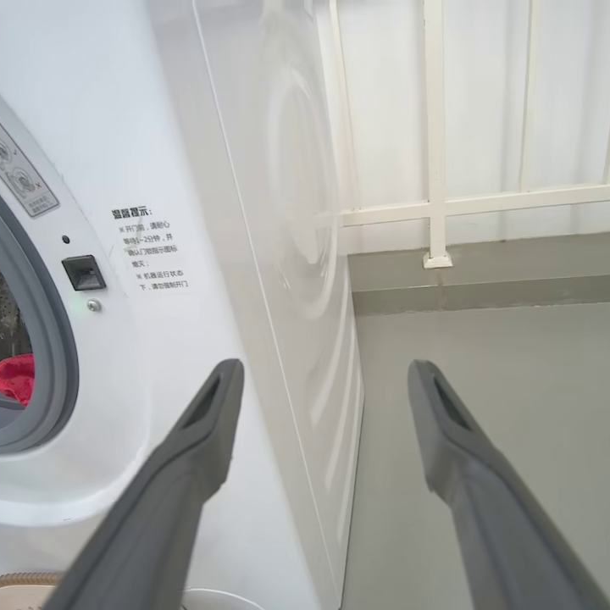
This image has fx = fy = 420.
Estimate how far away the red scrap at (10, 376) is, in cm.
36.4
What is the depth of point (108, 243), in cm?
22.4
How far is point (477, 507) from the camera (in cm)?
6.9
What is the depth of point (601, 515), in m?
0.550
